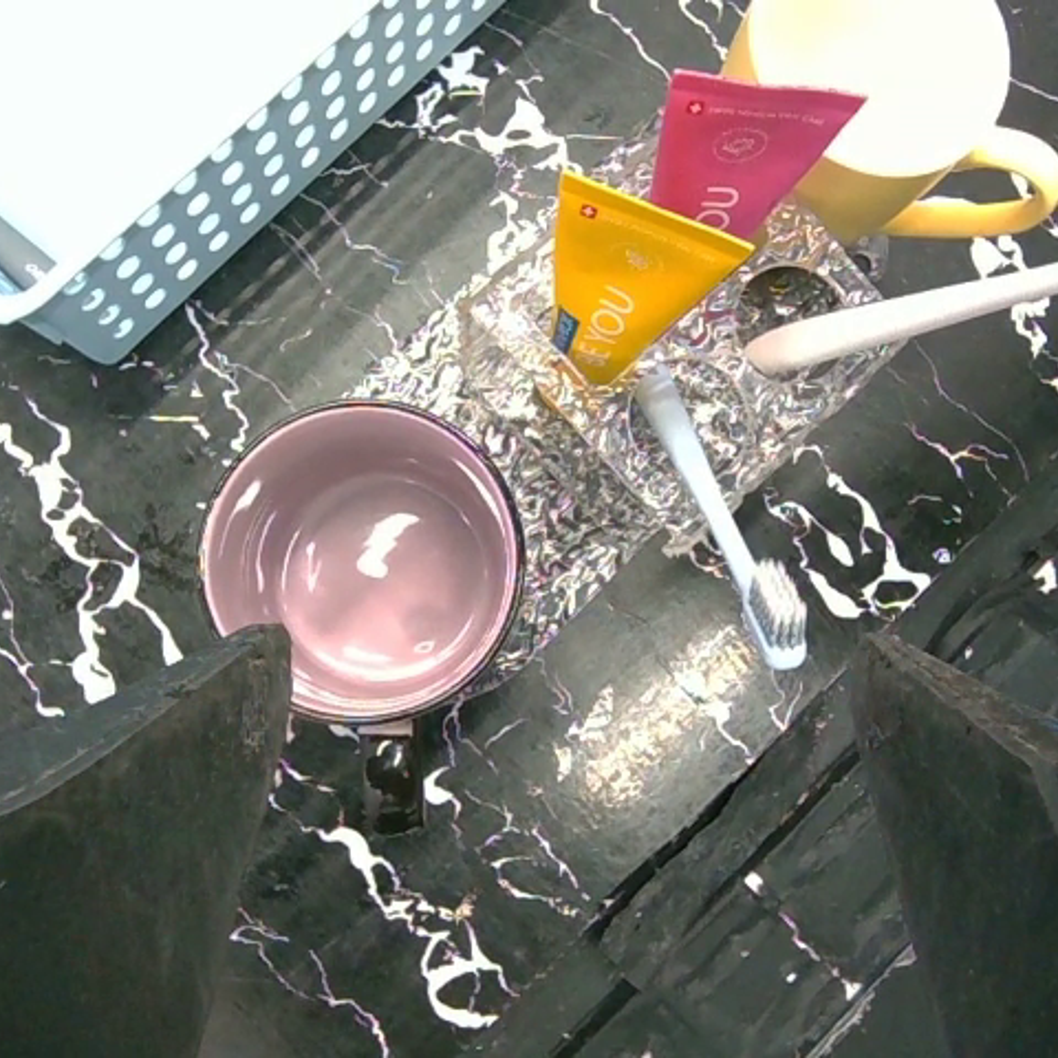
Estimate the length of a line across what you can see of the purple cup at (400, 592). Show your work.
True size ≈ 8.8 cm
Endpoints: (255, 443), (479, 674)
Size in pixels = √((479 − 255)² + (674 − 443)²) = 322 px
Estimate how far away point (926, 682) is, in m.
0.119
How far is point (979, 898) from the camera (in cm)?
10.3
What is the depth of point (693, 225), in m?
0.212
